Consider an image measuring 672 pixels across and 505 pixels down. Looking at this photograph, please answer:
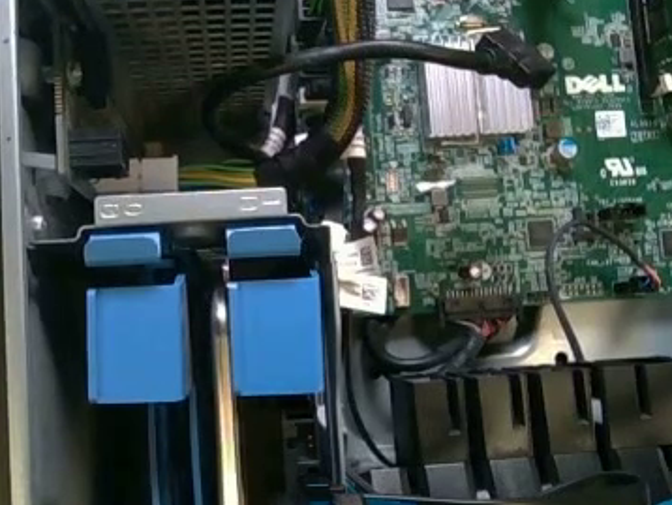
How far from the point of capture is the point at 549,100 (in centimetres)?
33.0

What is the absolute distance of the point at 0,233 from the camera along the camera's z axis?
0.15m

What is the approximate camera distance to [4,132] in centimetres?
15.1

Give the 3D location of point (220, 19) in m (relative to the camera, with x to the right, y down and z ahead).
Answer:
(-0.032, -0.063, 0.198)

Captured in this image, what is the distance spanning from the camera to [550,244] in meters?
0.31

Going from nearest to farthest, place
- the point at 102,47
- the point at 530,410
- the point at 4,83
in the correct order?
the point at 4,83, the point at 102,47, the point at 530,410

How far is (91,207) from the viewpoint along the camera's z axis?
19.2 centimetres

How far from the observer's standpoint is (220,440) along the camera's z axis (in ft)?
0.56

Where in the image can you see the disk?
(320,504)

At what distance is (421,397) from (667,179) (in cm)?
17.0

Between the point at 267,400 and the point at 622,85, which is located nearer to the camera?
the point at 267,400

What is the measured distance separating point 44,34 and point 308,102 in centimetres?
14.8

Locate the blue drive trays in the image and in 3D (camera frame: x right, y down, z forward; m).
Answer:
(274, 338), at (-0.014, 0.020, 0.169)

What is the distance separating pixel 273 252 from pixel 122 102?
0.09 m

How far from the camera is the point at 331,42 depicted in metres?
0.24

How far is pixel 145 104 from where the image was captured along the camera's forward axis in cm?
26.0

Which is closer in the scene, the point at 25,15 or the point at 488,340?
the point at 25,15

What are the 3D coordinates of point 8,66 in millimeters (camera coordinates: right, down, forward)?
(-71, -40, 153)

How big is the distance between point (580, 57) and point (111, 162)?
23.2 centimetres
